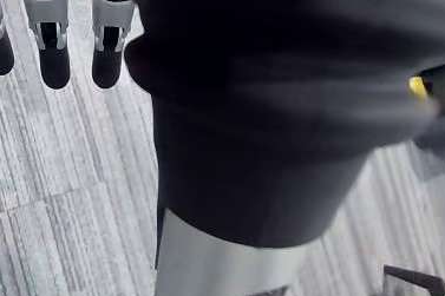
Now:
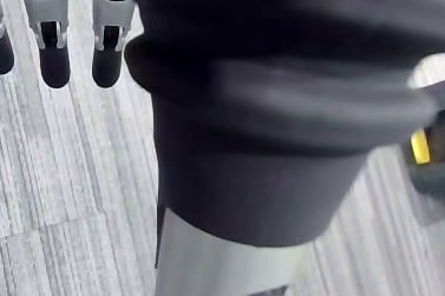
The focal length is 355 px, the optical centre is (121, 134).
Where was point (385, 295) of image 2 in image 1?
[382, 248]
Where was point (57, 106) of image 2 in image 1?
hidden
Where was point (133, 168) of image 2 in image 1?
[133, 137]
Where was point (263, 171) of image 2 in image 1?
on the gripper
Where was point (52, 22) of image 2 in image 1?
on the gripper
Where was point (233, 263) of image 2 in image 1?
on the gripper
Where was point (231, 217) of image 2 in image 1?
on the gripper
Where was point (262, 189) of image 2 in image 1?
on the gripper
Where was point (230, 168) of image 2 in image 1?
on the gripper
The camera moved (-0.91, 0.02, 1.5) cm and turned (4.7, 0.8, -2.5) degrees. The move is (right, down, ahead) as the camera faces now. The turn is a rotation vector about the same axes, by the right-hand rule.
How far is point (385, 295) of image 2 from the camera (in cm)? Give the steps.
Same point in image 1: (382, 248)
Lens distortion: small
Corrected for the turn = (382, 248) rotated by (-4.7, -0.8, 2.5) degrees = (377, 291)
Parallax in x = 377 − 385 = -8 px, too small to triangulate
Estimated depth ≈ 78.1 cm
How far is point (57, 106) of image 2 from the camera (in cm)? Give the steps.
Same point in image 1: hidden, so can't triangulate
Estimated depth ≈ 46.3 cm
